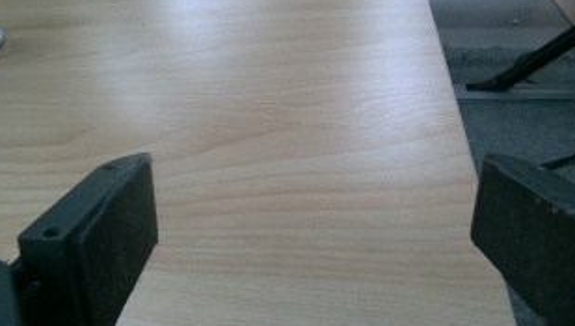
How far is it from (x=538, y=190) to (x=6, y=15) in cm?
48.5

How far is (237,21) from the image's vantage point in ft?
1.032

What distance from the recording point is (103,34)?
328 mm

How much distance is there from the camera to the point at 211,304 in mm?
141

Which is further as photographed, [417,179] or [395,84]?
[395,84]

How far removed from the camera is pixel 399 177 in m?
0.174

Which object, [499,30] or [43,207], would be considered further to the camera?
[499,30]

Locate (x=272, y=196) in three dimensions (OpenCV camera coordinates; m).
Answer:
(-0.006, 0.014, 0.174)

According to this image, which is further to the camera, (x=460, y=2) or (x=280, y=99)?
(x=460, y=2)

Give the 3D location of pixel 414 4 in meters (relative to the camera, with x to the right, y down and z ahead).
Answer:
(0.095, -0.118, 0.300)

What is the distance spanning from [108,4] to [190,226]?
0.312 meters

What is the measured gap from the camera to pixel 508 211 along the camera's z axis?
0.278ft

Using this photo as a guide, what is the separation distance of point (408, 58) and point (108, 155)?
17.9 centimetres

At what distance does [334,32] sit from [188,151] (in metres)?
0.142

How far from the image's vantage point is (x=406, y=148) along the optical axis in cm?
18.7

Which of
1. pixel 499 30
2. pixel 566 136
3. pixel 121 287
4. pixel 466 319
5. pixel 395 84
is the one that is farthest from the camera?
pixel 499 30

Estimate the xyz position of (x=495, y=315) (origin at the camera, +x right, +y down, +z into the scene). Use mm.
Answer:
(65, 48, 127)

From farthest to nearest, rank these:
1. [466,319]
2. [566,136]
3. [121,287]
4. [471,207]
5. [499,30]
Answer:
[499,30] > [566,136] > [471,207] > [466,319] > [121,287]

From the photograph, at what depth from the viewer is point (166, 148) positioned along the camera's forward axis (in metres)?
0.207

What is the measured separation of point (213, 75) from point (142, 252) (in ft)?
0.598

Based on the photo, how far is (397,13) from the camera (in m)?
0.293

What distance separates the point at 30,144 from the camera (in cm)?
22.3

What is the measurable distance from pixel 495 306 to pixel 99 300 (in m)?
0.117
